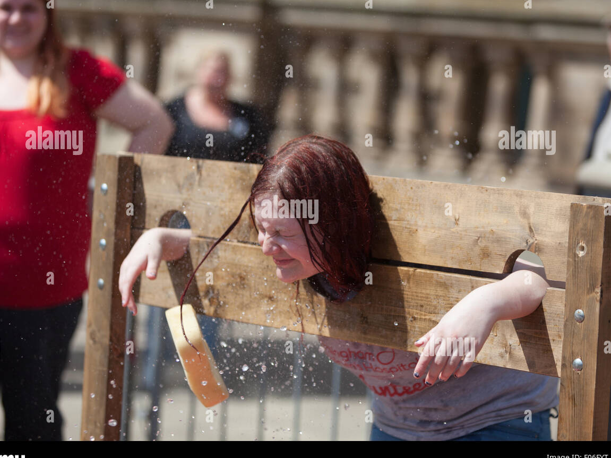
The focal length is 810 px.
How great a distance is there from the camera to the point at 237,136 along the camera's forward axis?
16.1 ft

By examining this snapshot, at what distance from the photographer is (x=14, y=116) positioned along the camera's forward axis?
3171 millimetres

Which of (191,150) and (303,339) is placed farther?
(191,150)

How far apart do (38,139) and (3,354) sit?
0.85m

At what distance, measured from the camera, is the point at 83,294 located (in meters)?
3.31

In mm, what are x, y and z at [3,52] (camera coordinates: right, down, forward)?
(-1239, -725, 3306)

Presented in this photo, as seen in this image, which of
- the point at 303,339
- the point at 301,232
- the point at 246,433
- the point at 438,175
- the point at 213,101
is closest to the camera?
the point at 301,232

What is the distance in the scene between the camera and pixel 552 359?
7.28 ft

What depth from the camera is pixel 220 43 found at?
31.9 feet

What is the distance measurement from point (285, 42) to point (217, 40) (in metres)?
0.82

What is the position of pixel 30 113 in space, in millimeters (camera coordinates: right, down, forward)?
(-1084, -454, 3176)

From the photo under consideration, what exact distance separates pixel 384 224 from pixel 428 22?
7487 mm

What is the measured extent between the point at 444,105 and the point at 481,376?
23.6 ft

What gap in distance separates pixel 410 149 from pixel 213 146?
514 centimetres

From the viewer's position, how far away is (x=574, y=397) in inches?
84.9

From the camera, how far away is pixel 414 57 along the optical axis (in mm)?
9415

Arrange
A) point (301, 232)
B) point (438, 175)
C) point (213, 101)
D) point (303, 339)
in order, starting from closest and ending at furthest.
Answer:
point (301, 232)
point (303, 339)
point (213, 101)
point (438, 175)

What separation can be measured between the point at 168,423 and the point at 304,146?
316 centimetres

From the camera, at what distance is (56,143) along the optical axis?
3.14 m

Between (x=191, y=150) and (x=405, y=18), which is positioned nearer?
(x=191, y=150)

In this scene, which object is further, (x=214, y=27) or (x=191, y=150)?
(x=214, y=27)

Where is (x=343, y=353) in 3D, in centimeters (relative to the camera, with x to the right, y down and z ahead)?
(13, 41, 267)

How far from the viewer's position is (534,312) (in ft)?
7.33
